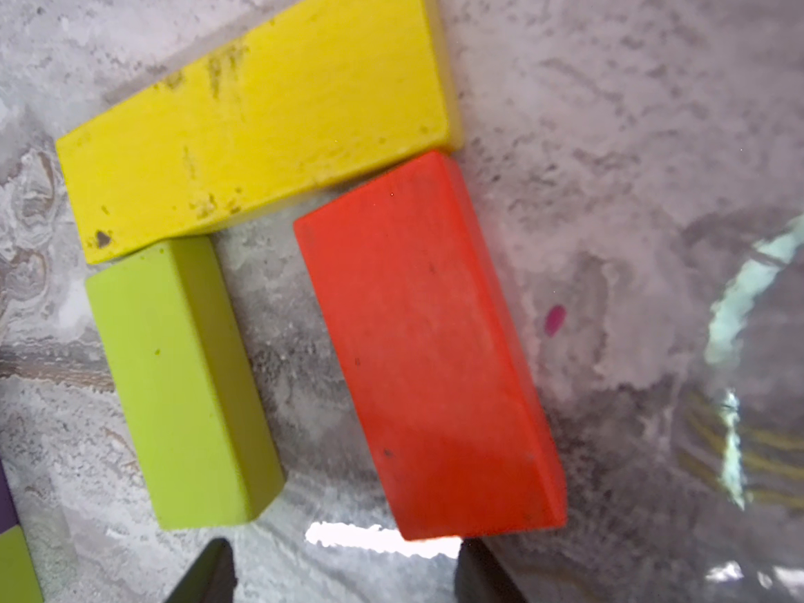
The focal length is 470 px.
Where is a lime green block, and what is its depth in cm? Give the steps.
Pixel: (185, 383)
Edge pixels: (144, 249), (229, 526)
Span in the image = √((229 - 144)² + (526 - 249)²) = 290 px
Physical span ≈ 6.0 cm
Depth = focal length × physical span / span in the image = 470 × 6.0 / 290 = 9.7 cm
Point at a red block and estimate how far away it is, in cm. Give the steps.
Pixel: (430, 356)
Edge pixels: (370, 181), (492, 534)
Span in the image = √((492 - 370)² + (534 - 181)²) = 373 px
Physical span ≈ 5.9 cm
Depth = focal length × physical span / span in the image = 470 × 5.9 / 373 = 7.4 cm
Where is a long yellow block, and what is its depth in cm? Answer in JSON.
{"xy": [264, 103], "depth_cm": 8.4}
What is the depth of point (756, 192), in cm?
6.9
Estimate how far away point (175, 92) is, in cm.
9.2
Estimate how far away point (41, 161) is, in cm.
13.3
